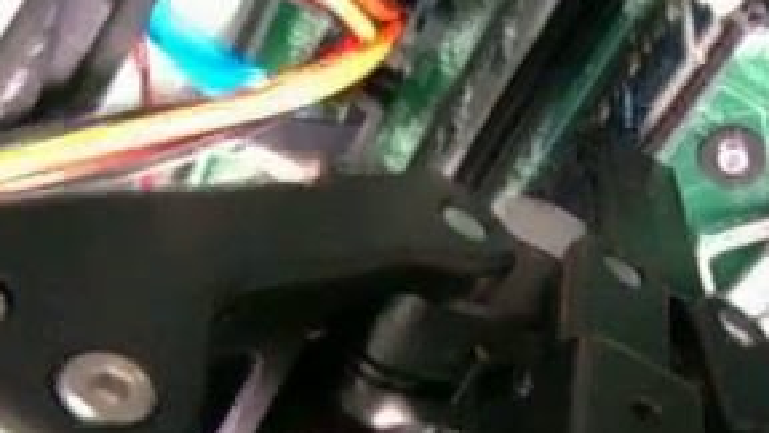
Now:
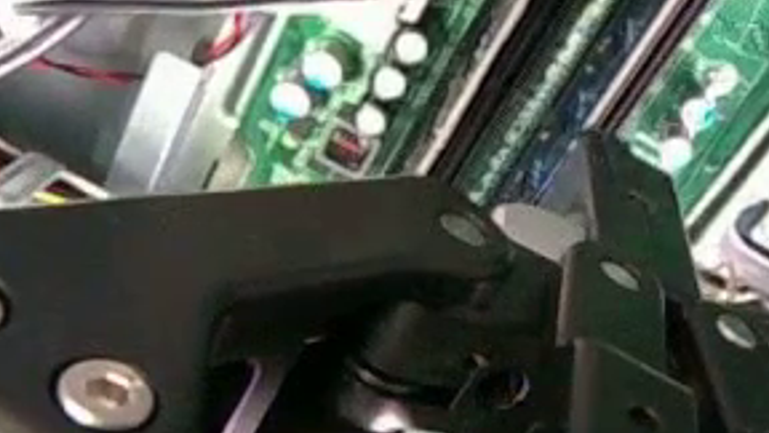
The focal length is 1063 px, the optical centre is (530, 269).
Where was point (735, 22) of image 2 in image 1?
hidden
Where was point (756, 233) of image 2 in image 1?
hidden
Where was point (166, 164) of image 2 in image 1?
hidden
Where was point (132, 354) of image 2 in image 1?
on the gripper
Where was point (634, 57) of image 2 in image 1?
hidden
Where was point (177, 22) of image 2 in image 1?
hidden
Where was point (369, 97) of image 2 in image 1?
hidden
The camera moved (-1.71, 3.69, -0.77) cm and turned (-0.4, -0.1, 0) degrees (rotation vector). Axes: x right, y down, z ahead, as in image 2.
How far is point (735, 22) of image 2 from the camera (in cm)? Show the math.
Match in image 1: hidden, so can't triangulate
Estimated depth ≈ 20.3 cm
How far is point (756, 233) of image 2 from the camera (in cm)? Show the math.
Match in image 1: hidden, so can't triangulate
Estimated depth ≈ 22.2 cm
